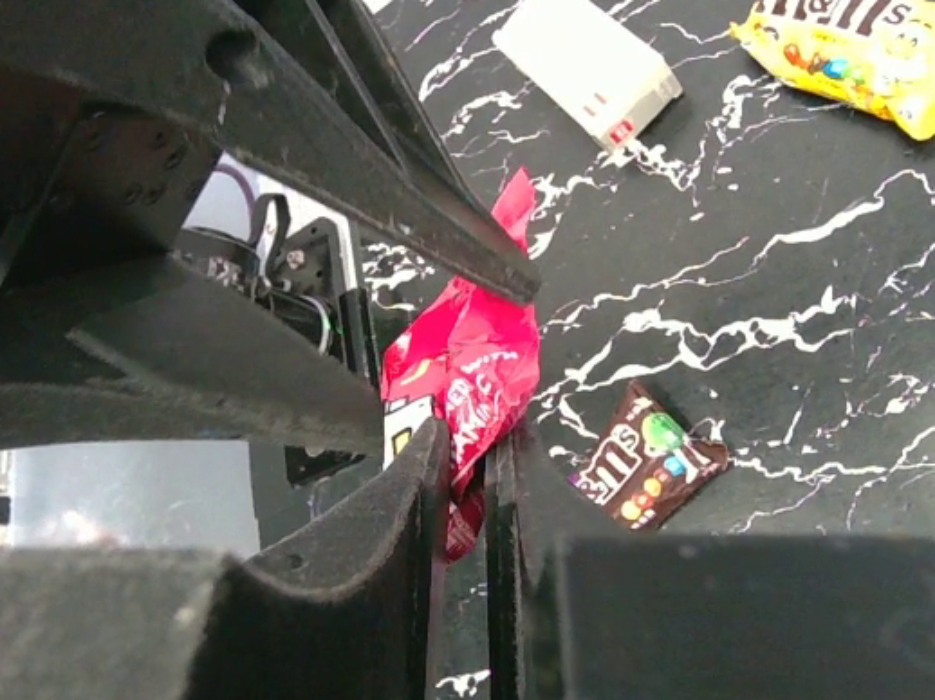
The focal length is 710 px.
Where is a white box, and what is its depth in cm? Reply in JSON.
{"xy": [598, 71], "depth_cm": 39.9}
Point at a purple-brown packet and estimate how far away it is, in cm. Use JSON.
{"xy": [647, 468], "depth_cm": 34.2}
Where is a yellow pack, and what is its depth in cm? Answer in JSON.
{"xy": [879, 51], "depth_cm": 32.6}
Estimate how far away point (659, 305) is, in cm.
38.3
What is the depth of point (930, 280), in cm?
31.4
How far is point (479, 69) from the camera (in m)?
0.501
